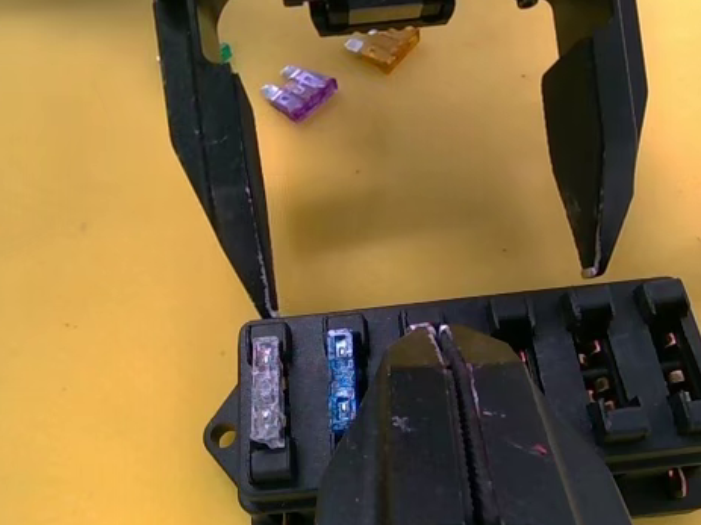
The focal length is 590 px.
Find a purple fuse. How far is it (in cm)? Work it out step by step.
Pixel: (297, 93)
Endpoints: (277, 109), (318, 74)
Apparent span = sqrt((318 - 277)**2 + (109 - 74)**2) = 54 px
Real span ~ 1.7 cm
Depth = focal length * real span / apparent span = 590 * 1.7 / 54 = 18.6 cm
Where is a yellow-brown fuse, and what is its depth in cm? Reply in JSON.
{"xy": [382, 47], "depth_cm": 18.5}
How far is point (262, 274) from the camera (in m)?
0.125
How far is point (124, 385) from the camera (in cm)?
13.8
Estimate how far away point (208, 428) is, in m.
0.130
